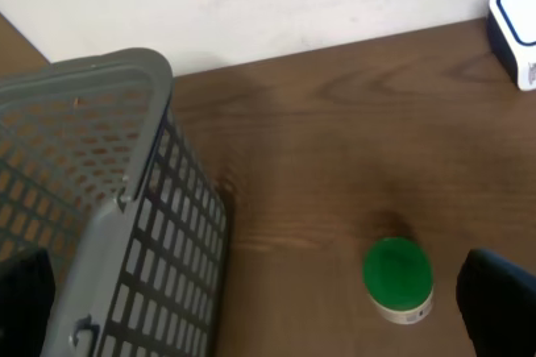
[INFO] distance from fingertips to the ribbed green cap: 0.366 meters
